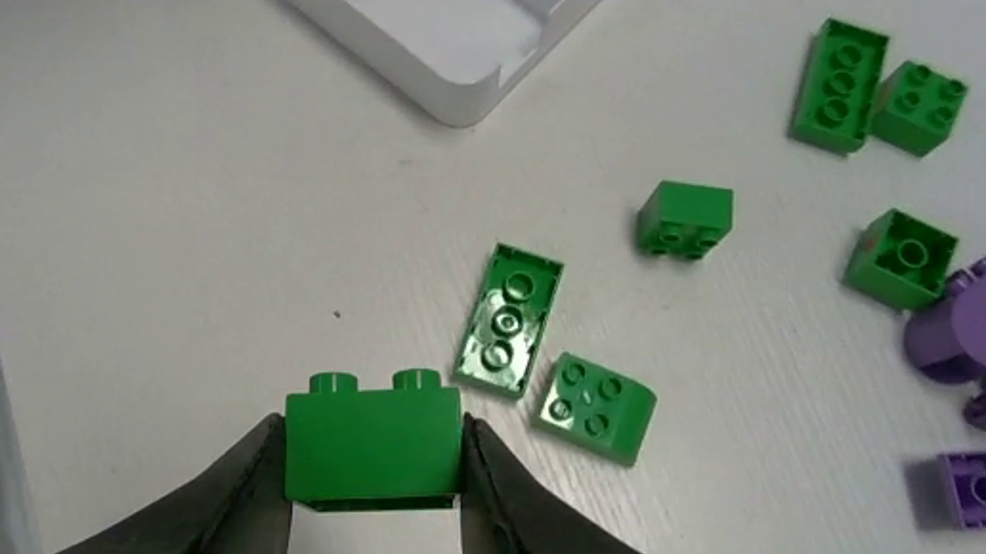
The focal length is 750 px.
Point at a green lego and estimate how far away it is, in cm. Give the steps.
Pixel: (364, 449)
Edge pixels: (287, 439), (459, 439)
Apparent span = 459 - 287 = 172 px
True span ~ 3.1 cm
Distance = focal length * true span / apparent span = 750 * 3.1 / 172 = 13.5 cm
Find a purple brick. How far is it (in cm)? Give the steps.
Pixel: (979, 478)
Edge pixels: (979, 454), (984, 526)
Apparent span = sqrt((984 - 979)**2 + (526 - 454)**2) = 72 px
True span ~ 2.9 cm
Distance = focal length * true span / apparent span = 750 * 2.9 / 72 = 30.2 cm
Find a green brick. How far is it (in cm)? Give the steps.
Pixel: (843, 71)
Edge pixels: (805, 78), (873, 95)
Apparent span = sqrt((873 - 805)**2 + (95 - 78)**2) = 70 px
True span ~ 3.4 cm
Distance = focal length * true span / apparent span = 750 * 3.4 / 70 = 36.4 cm
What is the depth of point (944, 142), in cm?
36.4
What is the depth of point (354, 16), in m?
0.344
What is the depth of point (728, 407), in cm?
33.0
